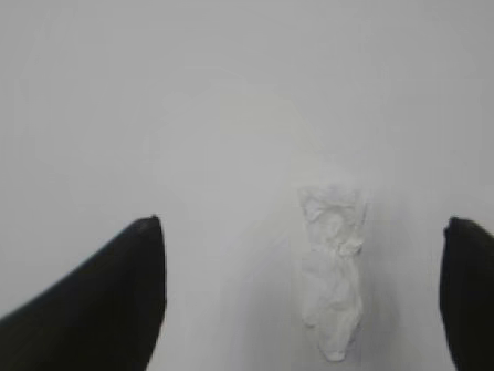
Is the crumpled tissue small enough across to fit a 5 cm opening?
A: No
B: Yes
B
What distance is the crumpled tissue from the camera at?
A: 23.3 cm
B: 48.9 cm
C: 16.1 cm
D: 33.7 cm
D
